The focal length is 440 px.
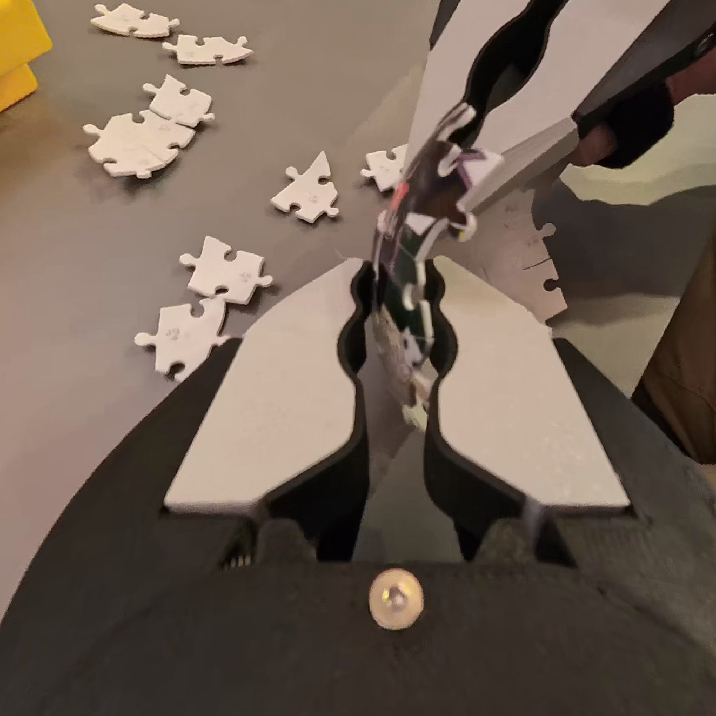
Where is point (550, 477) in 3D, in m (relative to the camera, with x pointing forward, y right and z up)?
(0.067, 0.030, -0.017)

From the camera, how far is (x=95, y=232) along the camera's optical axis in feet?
0.641

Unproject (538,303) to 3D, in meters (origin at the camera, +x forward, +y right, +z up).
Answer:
(0.180, 0.079, 0.025)

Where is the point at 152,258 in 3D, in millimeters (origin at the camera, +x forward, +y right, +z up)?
(193, -87, 45)

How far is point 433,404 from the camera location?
0.261 feet

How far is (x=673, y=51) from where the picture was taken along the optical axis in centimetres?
9.6

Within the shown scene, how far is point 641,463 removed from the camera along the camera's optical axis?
67mm

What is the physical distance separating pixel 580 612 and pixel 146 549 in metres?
0.054

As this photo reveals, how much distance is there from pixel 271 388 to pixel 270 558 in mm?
31

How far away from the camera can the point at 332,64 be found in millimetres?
242

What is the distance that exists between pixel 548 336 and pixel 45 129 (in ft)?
0.822

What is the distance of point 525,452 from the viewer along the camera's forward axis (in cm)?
7.0

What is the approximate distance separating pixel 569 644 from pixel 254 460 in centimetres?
4.8

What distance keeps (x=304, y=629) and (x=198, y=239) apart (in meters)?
0.180

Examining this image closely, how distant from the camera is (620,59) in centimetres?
10.3

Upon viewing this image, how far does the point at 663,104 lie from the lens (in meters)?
0.126

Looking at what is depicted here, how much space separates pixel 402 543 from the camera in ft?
0.531
